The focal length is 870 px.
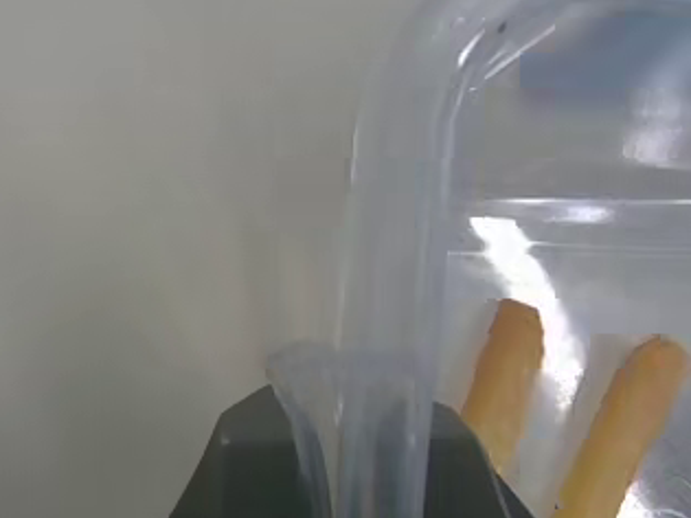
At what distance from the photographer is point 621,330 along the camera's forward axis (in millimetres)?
135

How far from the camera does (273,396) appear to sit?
82 millimetres

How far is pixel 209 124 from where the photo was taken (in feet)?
0.441

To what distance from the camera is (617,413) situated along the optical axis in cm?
13.3

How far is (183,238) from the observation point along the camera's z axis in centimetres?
13.1

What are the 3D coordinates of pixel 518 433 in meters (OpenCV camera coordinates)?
(0.025, 0.026, 0.127)

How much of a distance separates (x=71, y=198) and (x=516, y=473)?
0.078 m

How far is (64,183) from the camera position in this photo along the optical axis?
0.131 m

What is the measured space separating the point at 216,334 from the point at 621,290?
6.2cm

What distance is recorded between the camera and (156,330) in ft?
0.419

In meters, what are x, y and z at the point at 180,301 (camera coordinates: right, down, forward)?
(-0.025, 0.007, 0.129)

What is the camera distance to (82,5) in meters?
0.136

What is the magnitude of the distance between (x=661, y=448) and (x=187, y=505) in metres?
0.089

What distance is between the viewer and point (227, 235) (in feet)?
0.430

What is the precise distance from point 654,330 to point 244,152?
0.068 metres

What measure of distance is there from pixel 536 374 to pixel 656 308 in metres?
0.022

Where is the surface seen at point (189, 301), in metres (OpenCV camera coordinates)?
(-0.023, 0.007, 0.129)
